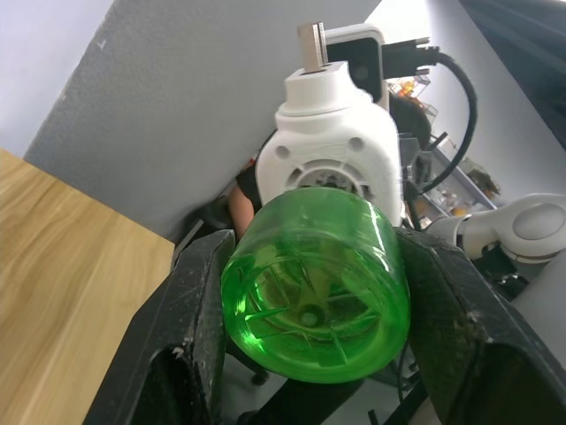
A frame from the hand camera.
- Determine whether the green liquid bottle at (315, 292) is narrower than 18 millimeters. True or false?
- false
